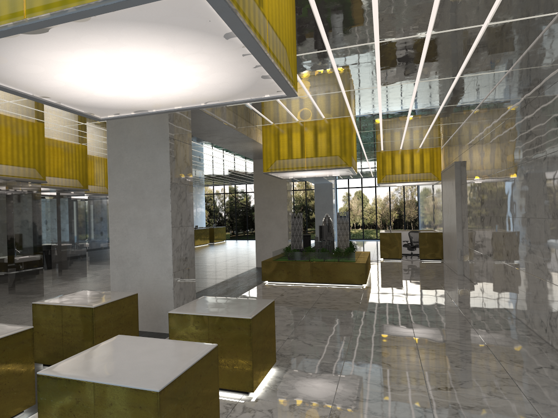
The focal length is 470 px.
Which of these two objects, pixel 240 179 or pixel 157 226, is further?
pixel 240 179

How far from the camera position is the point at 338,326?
11.4m

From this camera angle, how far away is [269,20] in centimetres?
489

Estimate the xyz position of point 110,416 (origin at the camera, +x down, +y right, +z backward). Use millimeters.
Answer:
(1809, -1440, -3875)

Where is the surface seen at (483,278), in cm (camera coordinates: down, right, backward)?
(224, 629, -1704)

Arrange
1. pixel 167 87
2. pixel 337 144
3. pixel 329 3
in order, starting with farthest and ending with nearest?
1. pixel 337 144
2. pixel 329 3
3. pixel 167 87

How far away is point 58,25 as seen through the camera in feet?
11.5

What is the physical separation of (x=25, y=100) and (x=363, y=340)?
1027cm

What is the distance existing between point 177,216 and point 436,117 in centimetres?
1191

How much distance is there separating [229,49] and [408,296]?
12815 mm

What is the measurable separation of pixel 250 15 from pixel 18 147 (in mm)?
12241

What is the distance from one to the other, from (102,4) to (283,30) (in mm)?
2752

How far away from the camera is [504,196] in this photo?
45.3 feet

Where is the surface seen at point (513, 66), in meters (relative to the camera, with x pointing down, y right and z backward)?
(-3.29, 5.26, -12.65)

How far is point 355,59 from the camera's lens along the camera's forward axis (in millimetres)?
10973

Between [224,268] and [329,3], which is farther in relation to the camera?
[224,268]

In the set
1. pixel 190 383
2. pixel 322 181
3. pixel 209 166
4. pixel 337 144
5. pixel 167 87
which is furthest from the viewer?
pixel 322 181

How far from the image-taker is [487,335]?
1105 cm

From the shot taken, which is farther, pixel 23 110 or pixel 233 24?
pixel 23 110

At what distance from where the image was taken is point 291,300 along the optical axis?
14789mm

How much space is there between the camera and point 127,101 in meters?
6.08

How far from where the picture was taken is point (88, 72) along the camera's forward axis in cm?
475

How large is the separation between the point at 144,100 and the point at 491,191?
12166mm
